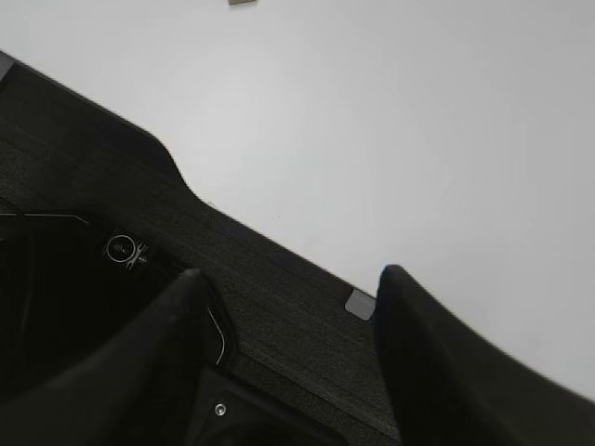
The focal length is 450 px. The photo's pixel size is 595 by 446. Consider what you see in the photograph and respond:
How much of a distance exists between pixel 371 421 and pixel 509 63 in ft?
2.788

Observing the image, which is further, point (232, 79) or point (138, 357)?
point (232, 79)

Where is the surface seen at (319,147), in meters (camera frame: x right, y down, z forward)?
(0.014, -0.041, 0.319)

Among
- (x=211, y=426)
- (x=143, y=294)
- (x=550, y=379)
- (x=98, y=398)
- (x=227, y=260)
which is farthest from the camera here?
(x=227, y=260)

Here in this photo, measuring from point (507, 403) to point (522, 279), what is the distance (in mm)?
278

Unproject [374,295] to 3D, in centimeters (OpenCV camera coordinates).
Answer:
(5.0, 6.0, 30.5)

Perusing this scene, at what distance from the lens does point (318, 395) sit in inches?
38.43

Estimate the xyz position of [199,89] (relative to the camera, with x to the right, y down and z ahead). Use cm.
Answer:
(-7.0, -8.1, 32.1)

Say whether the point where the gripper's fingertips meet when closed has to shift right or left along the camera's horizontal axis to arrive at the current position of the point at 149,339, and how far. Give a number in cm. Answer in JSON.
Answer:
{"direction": "left", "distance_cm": 2.6}

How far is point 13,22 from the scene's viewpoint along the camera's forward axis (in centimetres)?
32.0

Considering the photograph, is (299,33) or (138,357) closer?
(138,357)

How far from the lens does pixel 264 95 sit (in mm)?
323

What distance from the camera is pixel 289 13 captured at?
335 mm

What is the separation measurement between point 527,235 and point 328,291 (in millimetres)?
719

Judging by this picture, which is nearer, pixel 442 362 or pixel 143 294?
pixel 442 362

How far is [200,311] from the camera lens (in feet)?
0.352

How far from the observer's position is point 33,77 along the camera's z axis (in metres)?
1.007

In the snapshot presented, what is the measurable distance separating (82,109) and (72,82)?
2.507 feet

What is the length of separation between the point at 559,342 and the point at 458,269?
8.1 cm

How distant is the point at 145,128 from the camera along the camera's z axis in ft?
1.029

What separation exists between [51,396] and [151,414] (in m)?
0.016

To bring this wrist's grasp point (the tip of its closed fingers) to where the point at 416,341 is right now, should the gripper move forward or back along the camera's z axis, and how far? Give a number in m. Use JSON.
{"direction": "back", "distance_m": 0.033}

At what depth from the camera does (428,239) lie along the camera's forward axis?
1.027 feet

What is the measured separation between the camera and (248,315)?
98.5cm

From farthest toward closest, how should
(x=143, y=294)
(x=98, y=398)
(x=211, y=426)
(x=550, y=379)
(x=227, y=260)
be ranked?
(x=227, y=260) > (x=143, y=294) > (x=550, y=379) > (x=211, y=426) > (x=98, y=398)

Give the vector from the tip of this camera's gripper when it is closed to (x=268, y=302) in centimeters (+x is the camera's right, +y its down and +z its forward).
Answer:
(-6.7, 18.6, 87.3)

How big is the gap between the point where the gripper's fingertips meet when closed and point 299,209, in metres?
0.191
